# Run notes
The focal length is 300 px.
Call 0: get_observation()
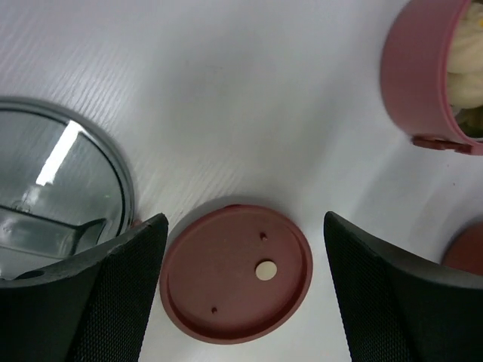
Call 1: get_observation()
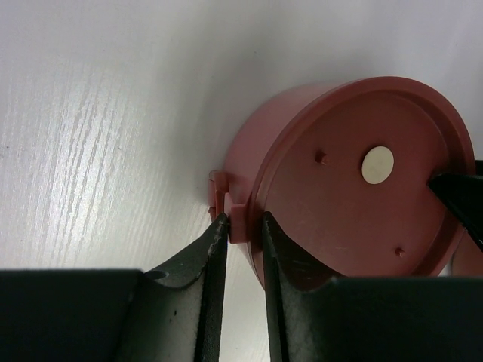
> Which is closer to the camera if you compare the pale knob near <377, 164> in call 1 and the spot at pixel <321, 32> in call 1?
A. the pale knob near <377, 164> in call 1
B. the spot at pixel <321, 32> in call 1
A
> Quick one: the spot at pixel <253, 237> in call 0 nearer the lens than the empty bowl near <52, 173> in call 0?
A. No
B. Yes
A
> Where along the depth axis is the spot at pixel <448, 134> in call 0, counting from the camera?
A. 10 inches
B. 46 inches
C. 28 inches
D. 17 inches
A
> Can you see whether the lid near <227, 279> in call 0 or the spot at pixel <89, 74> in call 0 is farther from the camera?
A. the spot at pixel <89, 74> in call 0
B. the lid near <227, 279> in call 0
B
